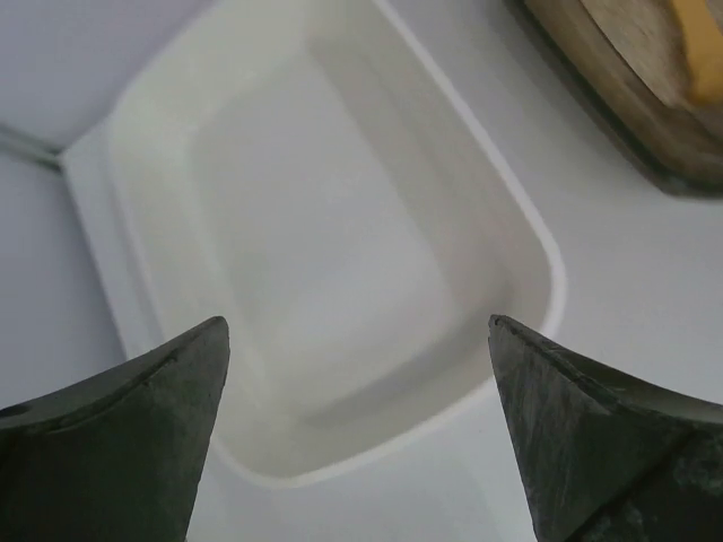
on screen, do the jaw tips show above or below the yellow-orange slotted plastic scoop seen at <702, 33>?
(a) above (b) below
(b) below
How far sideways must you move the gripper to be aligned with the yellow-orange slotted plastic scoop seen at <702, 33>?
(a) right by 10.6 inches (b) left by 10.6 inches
(a) right by 10.6 inches
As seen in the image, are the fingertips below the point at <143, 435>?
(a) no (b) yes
(a) no
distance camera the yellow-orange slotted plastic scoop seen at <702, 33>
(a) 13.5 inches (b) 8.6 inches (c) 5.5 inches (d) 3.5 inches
(a) 13.5 inches
